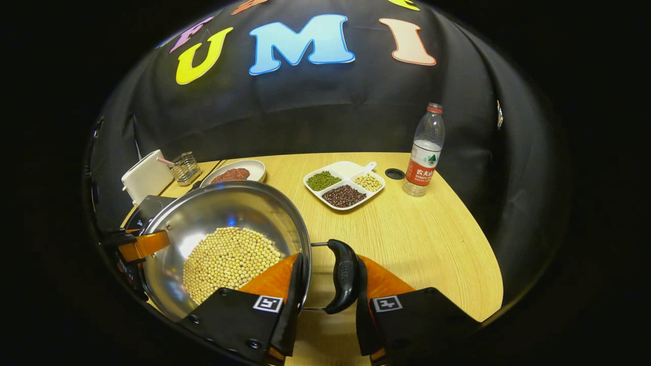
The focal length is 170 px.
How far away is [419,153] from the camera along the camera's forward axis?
27.6 centimetres

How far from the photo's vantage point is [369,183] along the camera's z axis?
367 mm

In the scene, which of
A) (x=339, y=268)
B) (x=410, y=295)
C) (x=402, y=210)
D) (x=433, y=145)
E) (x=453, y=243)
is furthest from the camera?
(x=402, y=210)

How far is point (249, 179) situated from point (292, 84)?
1.205 feet

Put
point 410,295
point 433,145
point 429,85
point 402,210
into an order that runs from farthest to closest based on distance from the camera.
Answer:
point 429,85 > point 402,210 > point 433,145 > point 410,295

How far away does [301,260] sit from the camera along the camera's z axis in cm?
12.2

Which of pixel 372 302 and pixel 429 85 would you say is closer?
pixel 372 302

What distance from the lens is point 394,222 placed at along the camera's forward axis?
0.277 metres

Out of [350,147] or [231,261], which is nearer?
[231,261]

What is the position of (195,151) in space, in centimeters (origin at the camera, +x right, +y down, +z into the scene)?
(-63.2, -19.5, 57.8)

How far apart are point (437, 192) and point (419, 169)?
0.370 feet

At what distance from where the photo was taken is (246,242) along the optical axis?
20.6cm

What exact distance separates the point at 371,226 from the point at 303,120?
0.433 metres

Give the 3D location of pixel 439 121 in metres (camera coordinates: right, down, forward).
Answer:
(0.212, -0.139, 0.229)

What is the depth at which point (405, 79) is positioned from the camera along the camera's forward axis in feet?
1.244

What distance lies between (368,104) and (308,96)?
19.6 cm

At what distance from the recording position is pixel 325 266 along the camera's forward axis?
8.58 inches

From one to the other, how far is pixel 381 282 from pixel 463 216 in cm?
31.3

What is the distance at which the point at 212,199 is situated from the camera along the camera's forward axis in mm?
220

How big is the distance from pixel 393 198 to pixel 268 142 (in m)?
0.476

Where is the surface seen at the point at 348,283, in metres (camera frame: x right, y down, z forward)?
(0.015, 0.073, 0.090)

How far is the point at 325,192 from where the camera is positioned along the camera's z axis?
349 millimetres

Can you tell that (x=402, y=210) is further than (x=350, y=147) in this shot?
No
